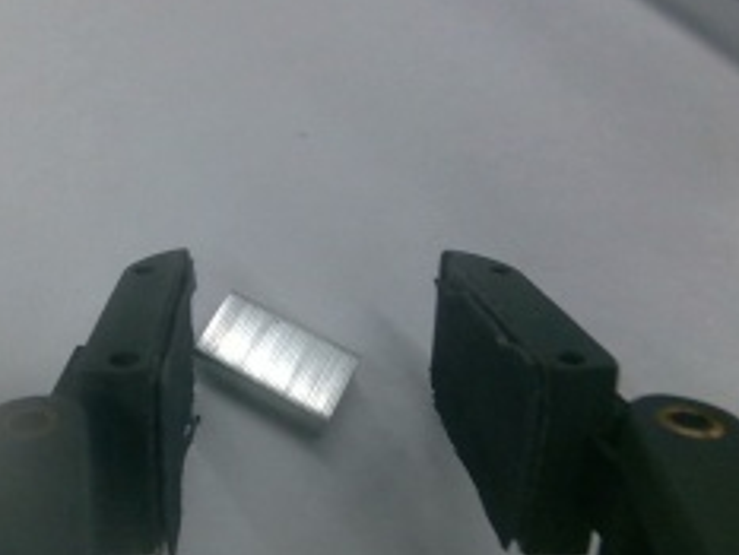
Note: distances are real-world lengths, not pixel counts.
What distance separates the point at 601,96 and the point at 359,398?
0.089 m

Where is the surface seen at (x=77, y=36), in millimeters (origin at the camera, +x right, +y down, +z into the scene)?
(-64, -54, 144)

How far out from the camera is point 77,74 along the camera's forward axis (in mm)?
138

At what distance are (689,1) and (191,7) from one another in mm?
119

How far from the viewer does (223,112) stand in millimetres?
140

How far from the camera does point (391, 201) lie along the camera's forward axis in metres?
0.136

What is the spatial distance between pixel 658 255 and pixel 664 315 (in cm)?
1.3

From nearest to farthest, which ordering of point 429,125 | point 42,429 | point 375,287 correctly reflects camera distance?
point 42,429
point 375,287
point 429,125

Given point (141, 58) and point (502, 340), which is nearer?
point (502, 340)

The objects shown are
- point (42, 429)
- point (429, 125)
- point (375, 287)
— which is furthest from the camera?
point (429, 125)

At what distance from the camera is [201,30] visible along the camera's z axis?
0.150 m

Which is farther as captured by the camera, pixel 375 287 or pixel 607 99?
pixel 607 99

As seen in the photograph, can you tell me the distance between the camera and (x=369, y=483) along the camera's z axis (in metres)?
0.109

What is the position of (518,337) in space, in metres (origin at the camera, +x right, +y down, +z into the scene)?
(0.015, 0.006, 0.077)

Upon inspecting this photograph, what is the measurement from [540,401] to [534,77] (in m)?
0.104

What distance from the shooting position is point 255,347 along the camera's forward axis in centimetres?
11.3

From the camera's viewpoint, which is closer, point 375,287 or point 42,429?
point 42,429

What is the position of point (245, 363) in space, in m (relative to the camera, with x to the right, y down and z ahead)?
(-0.020, 0.014, 0.111)

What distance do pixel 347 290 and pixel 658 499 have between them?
0.070 m

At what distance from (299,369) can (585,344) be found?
0.050 m

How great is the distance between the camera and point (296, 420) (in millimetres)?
112

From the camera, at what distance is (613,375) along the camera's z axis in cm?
7.3

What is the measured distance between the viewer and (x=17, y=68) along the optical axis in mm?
137
